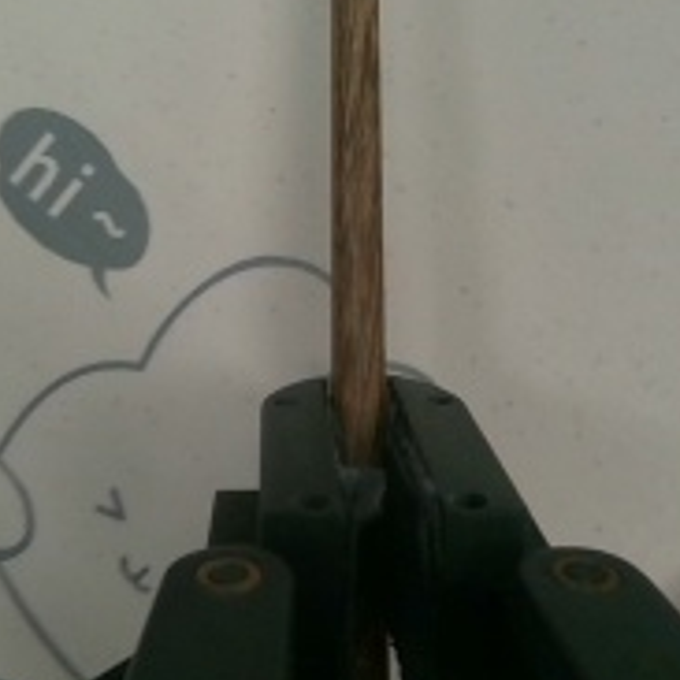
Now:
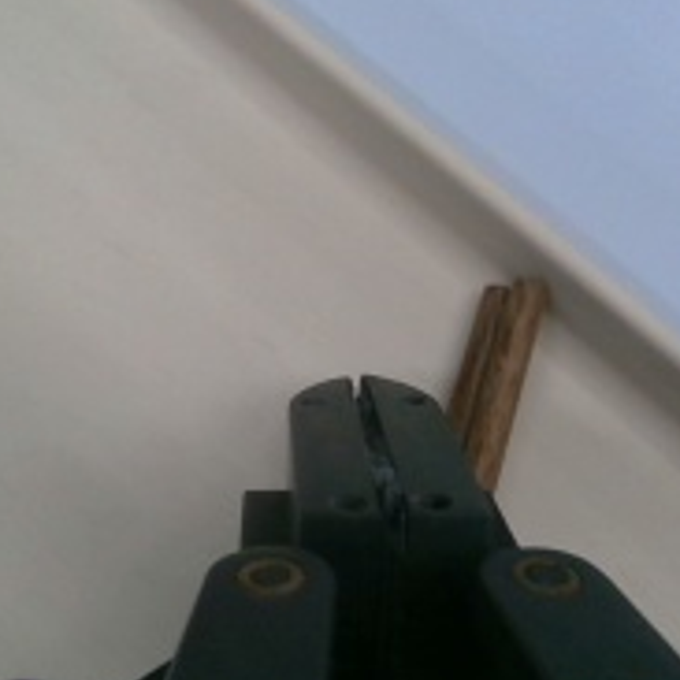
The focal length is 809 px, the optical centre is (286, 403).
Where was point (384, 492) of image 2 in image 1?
on the gripper
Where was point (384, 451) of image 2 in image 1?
on the gripper
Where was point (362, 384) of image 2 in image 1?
moved
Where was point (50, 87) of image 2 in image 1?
out of view
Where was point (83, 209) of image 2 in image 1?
out of view
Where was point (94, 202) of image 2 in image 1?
out of view
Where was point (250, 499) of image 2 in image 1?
on the gripper
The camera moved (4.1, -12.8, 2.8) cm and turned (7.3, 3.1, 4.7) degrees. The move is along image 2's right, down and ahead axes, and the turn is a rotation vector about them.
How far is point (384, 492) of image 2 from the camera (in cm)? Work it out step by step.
In image 1: it moves with the camera, so can't triangulate
Depth by eye: about 8.3 cm
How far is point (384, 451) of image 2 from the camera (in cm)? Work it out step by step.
In image 1: it moves with the camera, so can't triangulate
Depth by eye: about 8.8 cm
